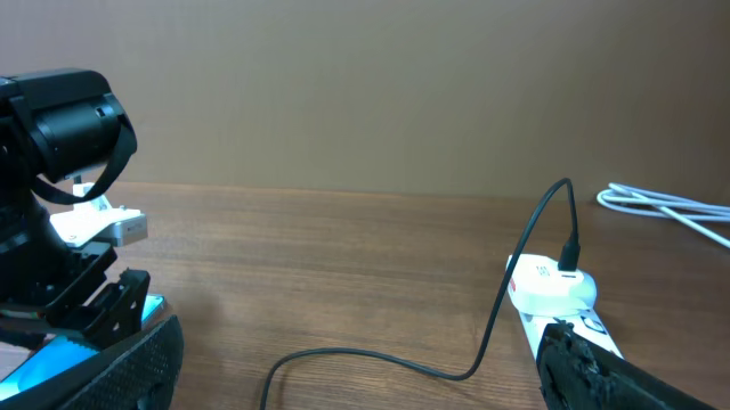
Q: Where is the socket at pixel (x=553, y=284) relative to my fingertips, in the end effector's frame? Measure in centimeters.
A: Go 16.9 cm right, 12.9 cm down and 19.6 cm forward.
